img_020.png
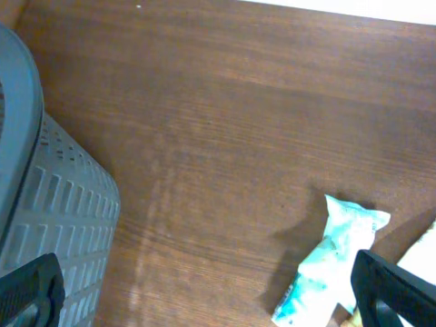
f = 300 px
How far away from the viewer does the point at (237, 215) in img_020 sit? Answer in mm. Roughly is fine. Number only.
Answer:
409
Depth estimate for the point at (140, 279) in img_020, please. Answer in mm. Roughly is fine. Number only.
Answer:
394
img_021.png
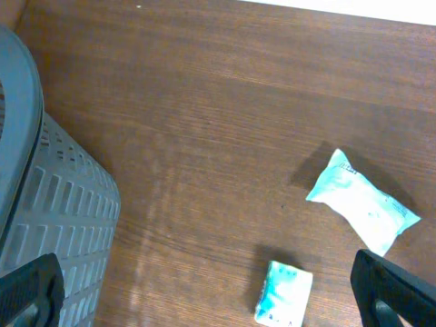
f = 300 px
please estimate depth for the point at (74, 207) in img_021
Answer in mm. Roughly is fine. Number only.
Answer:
253
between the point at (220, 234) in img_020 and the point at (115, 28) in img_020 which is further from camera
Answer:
point at (115, 28) in img_020
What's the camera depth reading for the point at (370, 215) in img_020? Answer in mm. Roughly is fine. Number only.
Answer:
390
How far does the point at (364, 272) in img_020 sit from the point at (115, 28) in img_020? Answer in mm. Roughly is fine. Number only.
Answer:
536
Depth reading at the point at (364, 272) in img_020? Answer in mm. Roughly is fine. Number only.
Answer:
89
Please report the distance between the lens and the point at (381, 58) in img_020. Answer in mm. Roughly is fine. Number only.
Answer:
458
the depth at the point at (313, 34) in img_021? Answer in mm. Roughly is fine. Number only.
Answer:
475
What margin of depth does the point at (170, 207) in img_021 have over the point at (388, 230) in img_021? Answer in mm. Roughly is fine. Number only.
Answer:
56
